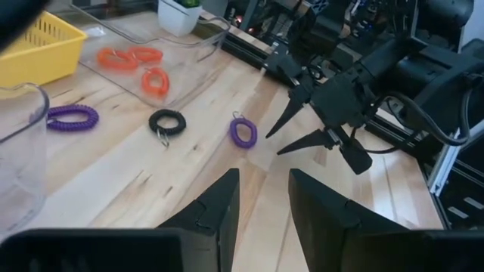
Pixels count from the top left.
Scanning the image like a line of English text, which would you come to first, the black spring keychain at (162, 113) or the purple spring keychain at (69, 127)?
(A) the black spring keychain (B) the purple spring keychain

(B) the purple spring keychain

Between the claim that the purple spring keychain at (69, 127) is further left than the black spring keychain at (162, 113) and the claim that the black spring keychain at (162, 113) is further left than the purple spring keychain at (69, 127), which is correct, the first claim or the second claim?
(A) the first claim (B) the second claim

(A) the first claim

